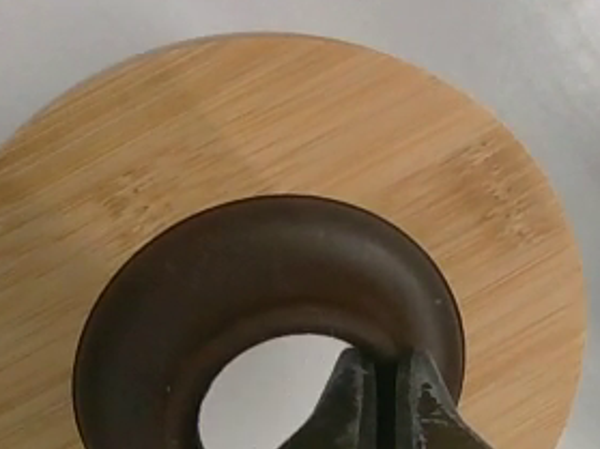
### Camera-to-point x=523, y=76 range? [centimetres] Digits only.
22.6

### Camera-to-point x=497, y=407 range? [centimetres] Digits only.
15.6

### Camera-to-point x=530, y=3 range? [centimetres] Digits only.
22.3

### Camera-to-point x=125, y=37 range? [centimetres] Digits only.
22.2

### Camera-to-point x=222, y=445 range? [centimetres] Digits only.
23.7

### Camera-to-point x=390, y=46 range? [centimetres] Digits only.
22.4

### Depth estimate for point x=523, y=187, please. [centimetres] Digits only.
14.5

